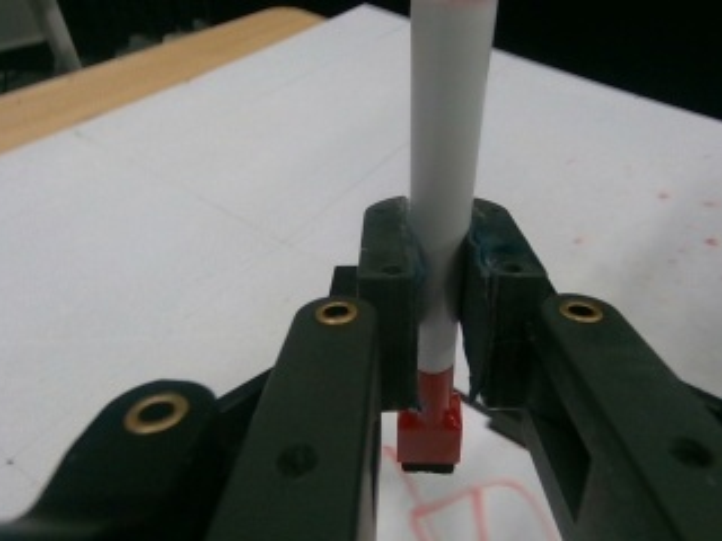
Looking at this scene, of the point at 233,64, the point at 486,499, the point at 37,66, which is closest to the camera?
the point at 486,499

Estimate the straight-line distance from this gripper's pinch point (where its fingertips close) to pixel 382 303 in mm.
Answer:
45

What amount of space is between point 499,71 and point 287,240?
244mm

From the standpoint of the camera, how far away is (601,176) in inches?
10.75

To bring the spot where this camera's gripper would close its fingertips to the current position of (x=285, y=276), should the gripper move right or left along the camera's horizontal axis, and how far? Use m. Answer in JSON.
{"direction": "left", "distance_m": 0.046}

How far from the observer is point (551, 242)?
23.0cm

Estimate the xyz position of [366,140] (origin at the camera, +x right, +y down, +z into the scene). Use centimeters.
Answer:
(0.4, -7.6, 28.7)

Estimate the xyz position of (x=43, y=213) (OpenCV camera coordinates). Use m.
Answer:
(-0.142, -0.026, 0.233)

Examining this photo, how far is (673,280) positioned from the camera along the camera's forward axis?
215 mm

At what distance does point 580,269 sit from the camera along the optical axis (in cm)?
21.8

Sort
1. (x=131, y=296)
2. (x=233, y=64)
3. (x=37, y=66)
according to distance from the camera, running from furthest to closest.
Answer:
1. (x=37, y=66)
2. (x=233, y=64)
3. (x=131, y=296)

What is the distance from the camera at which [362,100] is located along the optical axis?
1.057 feet

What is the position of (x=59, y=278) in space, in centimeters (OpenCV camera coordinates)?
(-11.9, 0.3, 20.5)

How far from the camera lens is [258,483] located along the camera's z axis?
0.123ft

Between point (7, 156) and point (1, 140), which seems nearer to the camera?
point (7, 156)

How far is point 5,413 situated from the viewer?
0.165m

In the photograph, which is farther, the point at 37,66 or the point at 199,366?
the point at 37,66

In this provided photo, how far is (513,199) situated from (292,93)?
163mm

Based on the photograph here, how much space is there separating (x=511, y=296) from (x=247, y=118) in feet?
0.883

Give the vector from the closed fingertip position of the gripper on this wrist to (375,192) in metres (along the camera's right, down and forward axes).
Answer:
(-0.007, -0.036, 0.146)

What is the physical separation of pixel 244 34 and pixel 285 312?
1.004 feet

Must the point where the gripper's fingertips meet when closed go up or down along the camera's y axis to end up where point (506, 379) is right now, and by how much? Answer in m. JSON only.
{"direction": "down", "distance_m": 0.019}

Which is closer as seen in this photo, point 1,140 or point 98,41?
point 1,140

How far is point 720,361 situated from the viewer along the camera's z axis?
0.184 m

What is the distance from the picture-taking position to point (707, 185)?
270 millimetres

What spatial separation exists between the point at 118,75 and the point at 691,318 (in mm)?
379

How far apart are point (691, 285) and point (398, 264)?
0.209 m
